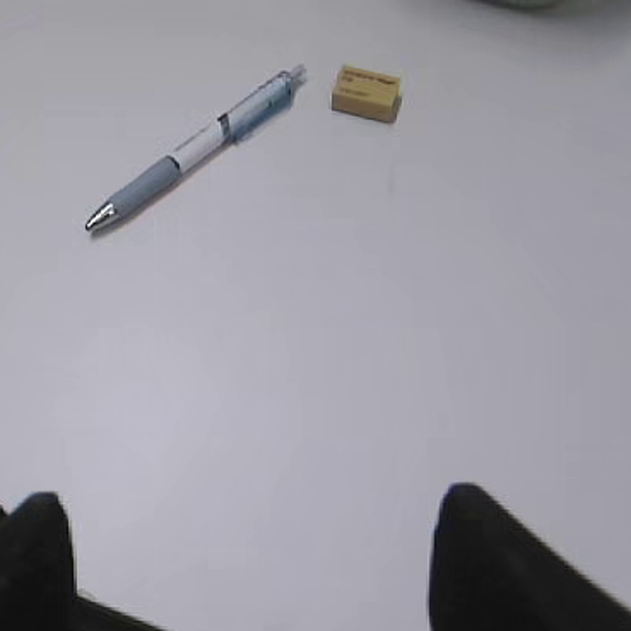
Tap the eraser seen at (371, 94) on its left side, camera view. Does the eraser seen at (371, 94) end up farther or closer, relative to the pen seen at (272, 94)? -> Farther.
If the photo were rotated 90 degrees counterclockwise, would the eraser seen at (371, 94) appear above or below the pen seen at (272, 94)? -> Above.
